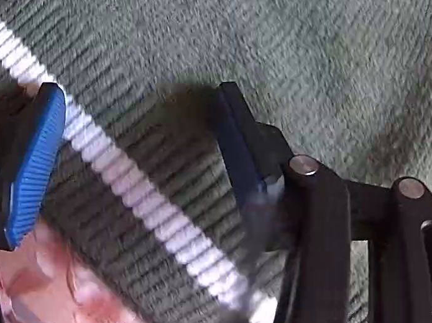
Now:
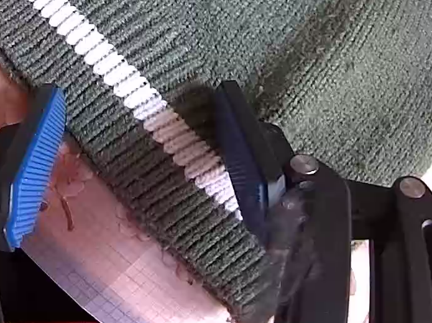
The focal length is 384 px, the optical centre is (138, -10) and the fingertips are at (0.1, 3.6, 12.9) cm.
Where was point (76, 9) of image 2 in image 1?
[115, 144]
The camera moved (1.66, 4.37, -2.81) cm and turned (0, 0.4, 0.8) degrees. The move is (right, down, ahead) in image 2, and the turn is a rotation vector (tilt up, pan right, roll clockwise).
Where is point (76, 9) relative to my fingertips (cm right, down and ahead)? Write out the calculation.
In image 1: (115, 144)
Lens distortion: large, but it has little effect on this depth
Without the rotation = (115, 144) rotated by (0, -0.4, -0.8) degrees = (114, 144)
Shift in y = 144 - 9 = 135 px
Pixels from centre = 144 - (-10) = 154 px
Depth = (focal length * move down - pixels from centre * move ahead) / shift = (384 * 4.37 - 154 * (-2.81)) / 135 = (1678.08 - (-432.74)) / 135 = 2110.82 / 135 = 15.6 cm
Right of the camera = (x - centre x) * depth / focal length = (76 - 138) * 15.6 / 384 = -2.5 cm
Down from the camera = (y - centre y) * depth / focal length = (9 - (-10)) * 15.6 / 384 = 0.8 cm
Offset = (right, down, depth) - fingertips = (-2.5, 0.8, 15.6) - (0.1, 3.6, 12.9) = (-2.6, -2.8, 2.7) cm
Would the fingertips close on that exact spot? no
